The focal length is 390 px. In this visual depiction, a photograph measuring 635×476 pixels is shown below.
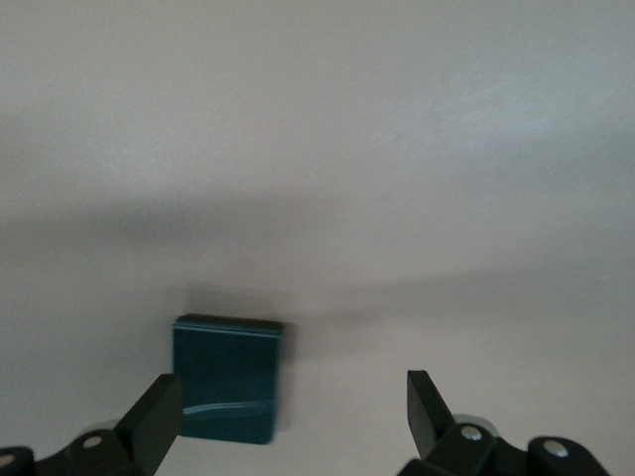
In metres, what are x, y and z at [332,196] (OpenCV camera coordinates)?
(0.008, -0.027, 0.242)

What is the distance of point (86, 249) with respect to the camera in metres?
0.258

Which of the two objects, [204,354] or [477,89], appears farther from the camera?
[204,354]

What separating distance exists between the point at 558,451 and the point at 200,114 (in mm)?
236

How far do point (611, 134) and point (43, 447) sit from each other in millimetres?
441

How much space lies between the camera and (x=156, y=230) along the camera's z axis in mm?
253

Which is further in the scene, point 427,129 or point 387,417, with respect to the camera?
point 387,417

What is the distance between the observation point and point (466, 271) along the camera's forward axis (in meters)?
0.245

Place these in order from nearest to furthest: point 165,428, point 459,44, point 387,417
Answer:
point 165,428, point 459,44, point 387,417

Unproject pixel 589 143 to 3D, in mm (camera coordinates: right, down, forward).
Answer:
(162, -58, 228)

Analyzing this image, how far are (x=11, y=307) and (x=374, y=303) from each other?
0.833 feet

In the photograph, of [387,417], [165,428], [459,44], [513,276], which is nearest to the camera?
[165,428]

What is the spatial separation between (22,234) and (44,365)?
95mm

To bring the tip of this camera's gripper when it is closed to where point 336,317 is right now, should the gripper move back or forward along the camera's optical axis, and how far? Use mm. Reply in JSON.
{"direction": "forward", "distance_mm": 92}

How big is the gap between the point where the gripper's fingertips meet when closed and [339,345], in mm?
99

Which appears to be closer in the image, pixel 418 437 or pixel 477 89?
pixel 418 437

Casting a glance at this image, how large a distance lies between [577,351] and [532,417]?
5.5cm

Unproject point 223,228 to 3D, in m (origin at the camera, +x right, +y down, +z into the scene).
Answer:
(-0.063, -0.007, 0.250)

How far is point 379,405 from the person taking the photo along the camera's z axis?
0.869ft

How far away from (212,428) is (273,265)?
0.120m

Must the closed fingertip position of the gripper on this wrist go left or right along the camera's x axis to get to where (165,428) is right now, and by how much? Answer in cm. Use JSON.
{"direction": "left", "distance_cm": 4.3}

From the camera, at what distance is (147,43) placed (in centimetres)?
23.3

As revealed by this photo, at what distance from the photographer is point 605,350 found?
0.815ft

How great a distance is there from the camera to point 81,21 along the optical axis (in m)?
0.233

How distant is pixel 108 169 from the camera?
0.814 feet

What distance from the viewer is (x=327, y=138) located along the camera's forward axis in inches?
9.32

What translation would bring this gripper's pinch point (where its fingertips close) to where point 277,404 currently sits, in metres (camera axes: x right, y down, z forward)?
(-0.018, 0.050, 0.091)
